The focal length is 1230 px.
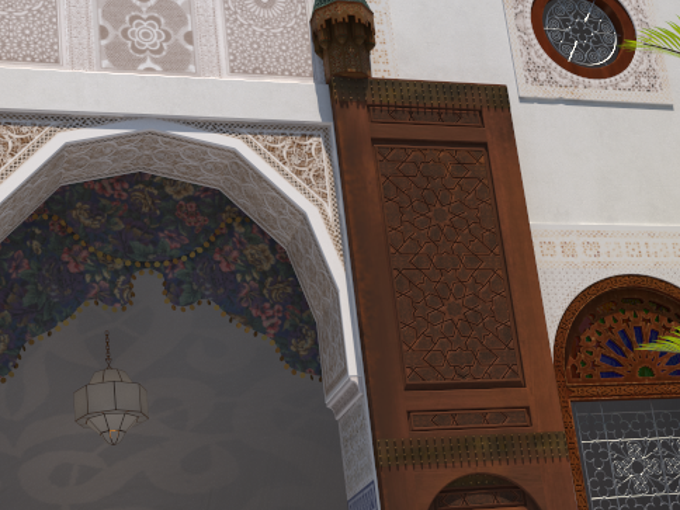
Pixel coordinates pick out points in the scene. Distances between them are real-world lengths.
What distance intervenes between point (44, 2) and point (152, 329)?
2.39m

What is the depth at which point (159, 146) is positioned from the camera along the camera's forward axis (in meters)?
3.69

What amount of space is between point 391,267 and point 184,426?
2391mm

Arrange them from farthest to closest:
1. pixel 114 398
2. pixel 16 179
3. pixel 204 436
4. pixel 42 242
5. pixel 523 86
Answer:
pixel 204 436, pixel 114 398, pixel 523 86, pixel 42 242, pixel 16 179

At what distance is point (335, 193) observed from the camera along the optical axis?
3.69 m

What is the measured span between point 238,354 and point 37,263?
2293mm

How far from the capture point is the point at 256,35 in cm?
383

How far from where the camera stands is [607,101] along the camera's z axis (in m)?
4.11

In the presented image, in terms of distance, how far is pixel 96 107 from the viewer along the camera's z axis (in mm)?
3575

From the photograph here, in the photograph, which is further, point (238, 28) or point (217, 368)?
point (217, 368)

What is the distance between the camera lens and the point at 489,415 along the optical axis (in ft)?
11.4

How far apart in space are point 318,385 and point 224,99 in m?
2.49

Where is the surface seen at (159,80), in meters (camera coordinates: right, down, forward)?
(-0.52, -0.50, 3.66)

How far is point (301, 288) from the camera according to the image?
152 inches

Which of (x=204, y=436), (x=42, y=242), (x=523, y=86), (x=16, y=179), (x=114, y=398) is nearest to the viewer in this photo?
(x=16, y=179)

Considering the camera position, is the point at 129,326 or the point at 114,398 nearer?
the point at 114,398

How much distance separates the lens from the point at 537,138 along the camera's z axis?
3.98 meters

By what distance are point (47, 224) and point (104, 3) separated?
67 centimetres

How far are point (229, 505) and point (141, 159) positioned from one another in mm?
2302

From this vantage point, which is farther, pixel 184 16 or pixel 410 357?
pixel 184 16

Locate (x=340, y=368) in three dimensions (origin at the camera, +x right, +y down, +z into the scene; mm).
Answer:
(2, 329, 3542)

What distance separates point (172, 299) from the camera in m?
3.72

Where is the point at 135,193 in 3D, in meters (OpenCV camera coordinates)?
(-0.62, -0.18, 3.82)
